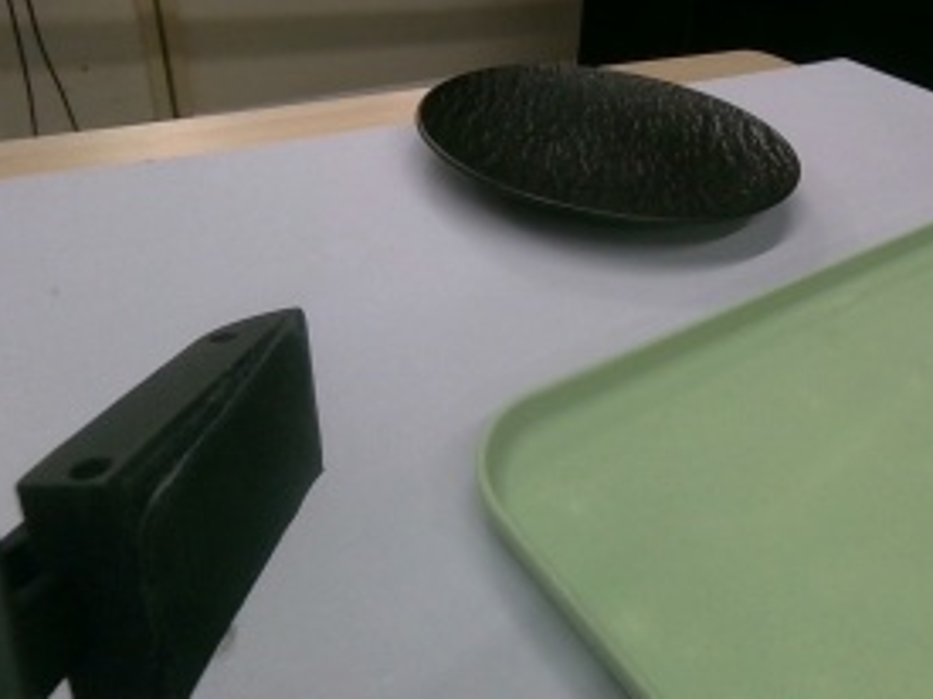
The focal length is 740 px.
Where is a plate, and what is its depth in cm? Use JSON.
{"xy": [615, 147], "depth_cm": 42.8}
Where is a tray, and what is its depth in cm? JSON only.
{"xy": [751, 520], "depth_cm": 21.6}
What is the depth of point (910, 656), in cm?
18.7
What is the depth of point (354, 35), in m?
1.583
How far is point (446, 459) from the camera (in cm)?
22.4
